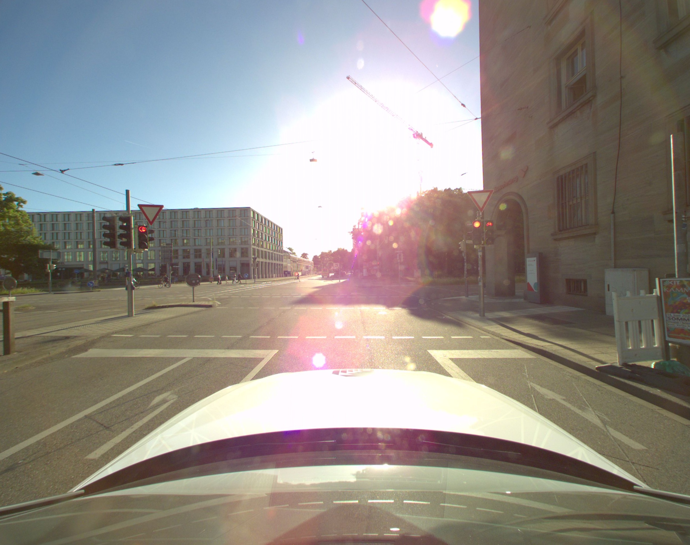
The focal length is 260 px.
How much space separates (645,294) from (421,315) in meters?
5.98

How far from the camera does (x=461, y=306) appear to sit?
1085 centimetres

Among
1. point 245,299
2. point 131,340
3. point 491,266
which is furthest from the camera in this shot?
point 245,299

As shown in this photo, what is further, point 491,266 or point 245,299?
point 245,299

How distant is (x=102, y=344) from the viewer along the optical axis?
18.6 ft

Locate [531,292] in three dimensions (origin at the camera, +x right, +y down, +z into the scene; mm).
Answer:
(7184, 824, 10220)

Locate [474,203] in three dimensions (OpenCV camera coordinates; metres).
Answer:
(4.03, -2.14, 8.32)

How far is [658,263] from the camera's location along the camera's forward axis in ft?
20.6

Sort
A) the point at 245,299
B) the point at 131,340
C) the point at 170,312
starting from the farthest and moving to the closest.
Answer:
the point at 245,299 > the point at 170,312 > the point at 131,340

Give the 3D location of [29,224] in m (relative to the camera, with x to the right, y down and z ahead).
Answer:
(-47.44, -6.71, 38.17)

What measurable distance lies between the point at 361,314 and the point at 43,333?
881 cm

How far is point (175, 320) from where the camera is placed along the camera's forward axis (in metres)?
8.48

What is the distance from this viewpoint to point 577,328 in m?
6.07

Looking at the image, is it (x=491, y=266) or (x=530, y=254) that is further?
(x=491, y=266)

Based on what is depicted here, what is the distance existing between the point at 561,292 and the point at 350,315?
298 inches

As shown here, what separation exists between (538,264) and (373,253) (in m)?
37.0

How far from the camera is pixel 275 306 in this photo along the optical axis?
1188cm

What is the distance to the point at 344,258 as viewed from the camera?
7662 cm

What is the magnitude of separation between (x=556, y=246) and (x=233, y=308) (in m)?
13.1

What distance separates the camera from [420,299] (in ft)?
47.5

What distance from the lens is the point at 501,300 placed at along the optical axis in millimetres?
11492

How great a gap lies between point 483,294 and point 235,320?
42.3ft

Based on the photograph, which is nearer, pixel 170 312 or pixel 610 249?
pixel 610 249
